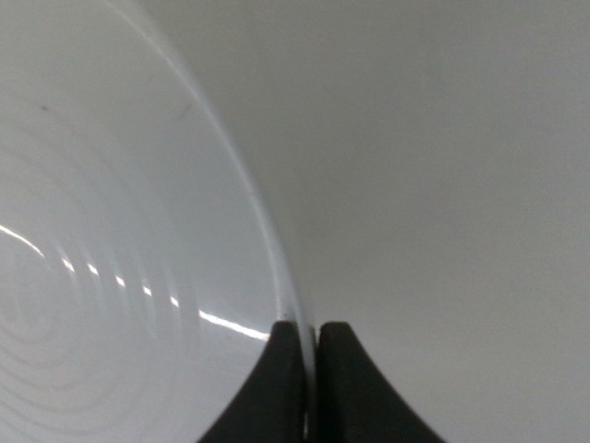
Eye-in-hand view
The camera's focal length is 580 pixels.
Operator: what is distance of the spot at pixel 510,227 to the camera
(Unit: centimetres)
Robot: 18.2 cm
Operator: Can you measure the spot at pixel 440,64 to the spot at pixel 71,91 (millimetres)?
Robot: 111 mm
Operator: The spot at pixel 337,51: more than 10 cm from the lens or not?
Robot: Yep
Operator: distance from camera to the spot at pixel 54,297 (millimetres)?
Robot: 135 mm
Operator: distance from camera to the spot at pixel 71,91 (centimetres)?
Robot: 11.8 cm
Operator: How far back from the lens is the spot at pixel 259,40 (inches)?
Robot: 7.6 in
